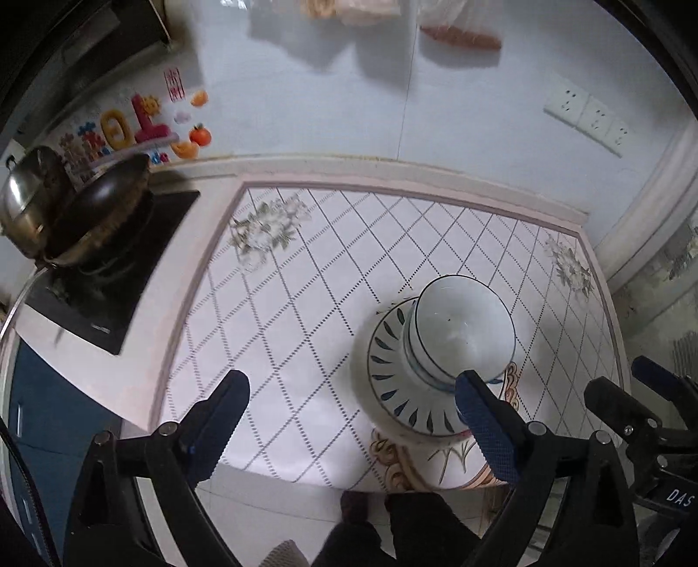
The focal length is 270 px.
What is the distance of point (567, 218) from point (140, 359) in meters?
0.977

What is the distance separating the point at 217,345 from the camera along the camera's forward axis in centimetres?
34.9

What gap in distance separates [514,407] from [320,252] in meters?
0.388

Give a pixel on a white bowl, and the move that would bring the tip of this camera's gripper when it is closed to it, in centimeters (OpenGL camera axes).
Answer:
(464, 325), offset (12.7, 0.2, -15.0)

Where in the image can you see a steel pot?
(31, 196)

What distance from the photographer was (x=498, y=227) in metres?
0.482

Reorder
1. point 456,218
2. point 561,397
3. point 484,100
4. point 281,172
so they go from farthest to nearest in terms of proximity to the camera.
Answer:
point 281,172 → point 456,218 → point 484,100 → point 561,397

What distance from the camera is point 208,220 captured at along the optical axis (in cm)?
47.2

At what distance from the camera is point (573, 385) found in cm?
32.0

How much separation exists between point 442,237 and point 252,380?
391 millimetres

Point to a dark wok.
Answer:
[104, 204]

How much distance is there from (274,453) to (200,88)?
0.650 metres

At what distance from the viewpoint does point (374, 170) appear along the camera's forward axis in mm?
519

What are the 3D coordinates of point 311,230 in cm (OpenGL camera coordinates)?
(-6.9, 11.4, -45.6)

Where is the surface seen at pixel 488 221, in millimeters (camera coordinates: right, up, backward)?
(285, 154, -489)

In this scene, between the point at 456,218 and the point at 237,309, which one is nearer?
the point at 237,309

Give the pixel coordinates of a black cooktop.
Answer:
(114, 279)

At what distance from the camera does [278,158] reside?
0.510 m

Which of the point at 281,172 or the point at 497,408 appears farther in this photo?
the point at 281,172

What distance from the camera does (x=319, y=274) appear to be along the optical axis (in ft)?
1.350

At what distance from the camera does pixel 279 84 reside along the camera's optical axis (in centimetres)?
36.5
